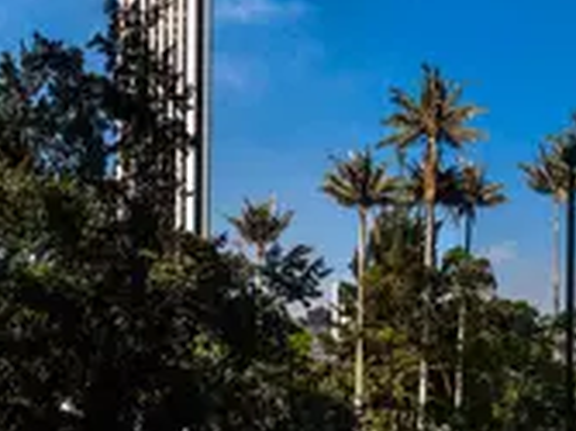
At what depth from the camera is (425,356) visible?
37411 mm

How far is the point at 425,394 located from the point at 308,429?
1438cm

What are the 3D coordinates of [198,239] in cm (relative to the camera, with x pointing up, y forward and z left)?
(-47, 2284, 168)

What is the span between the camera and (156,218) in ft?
71.8

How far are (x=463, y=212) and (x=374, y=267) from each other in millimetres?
8578

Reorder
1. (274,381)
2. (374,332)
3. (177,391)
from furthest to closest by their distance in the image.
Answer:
(374,332) > (274,381) > (177,391)

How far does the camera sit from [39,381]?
2214 centimetres

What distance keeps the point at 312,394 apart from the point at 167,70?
388 inches

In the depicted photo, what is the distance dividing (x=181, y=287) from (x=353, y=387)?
18.9 metres

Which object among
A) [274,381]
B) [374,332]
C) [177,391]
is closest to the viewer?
[177,391]

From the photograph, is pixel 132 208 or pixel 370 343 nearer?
pixel 132 208

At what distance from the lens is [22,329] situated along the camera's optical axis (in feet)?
73.5

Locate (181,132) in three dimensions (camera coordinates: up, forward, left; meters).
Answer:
(1.57, 22.34, 1.97)

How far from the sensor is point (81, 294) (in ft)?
71.0

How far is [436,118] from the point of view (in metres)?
44.1

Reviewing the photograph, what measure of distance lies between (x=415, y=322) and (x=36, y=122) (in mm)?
20289

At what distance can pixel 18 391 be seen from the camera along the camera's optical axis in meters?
22.3

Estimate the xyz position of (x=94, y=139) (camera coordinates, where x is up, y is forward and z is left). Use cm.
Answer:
(144, 2249, 359)

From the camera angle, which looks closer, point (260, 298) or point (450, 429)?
point (260, 298)

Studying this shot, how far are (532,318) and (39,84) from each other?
722 inches

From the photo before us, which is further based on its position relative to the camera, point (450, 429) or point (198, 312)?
point (450, 429)

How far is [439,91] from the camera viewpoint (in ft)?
144

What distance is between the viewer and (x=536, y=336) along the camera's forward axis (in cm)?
3281
